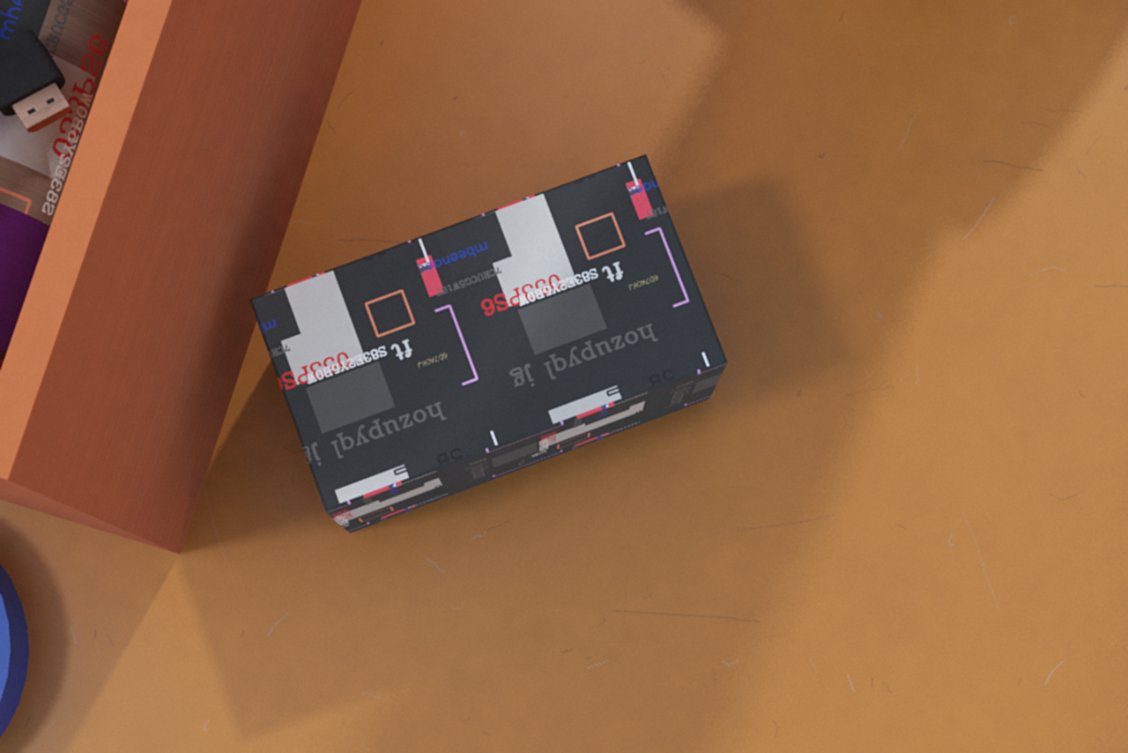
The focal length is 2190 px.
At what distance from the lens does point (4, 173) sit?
0.65 meters

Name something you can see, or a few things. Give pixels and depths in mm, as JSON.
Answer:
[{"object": "plug", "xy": [30, 82], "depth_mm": 635}]

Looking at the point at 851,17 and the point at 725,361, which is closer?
the point at 725,361

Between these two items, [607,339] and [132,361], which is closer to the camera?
[132,361]

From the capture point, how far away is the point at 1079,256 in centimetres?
70.3

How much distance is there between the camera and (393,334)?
24.49 inches

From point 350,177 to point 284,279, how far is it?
0.04m

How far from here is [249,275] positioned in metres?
0.67

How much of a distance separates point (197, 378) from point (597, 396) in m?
0.12

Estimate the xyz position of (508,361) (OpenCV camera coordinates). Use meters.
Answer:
(-0.016, -0.004, 0.621)

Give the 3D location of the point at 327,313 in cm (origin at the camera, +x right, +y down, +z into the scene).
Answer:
(-6.7, -1.8, 62.3)

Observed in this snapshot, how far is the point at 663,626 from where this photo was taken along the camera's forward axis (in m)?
0.68

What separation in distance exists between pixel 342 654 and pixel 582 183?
0.553ft

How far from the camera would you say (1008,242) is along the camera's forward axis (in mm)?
704

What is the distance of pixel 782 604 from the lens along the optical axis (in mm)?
686

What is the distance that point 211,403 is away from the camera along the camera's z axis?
2.185 ft

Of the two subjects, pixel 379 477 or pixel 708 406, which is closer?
pixel 379 477
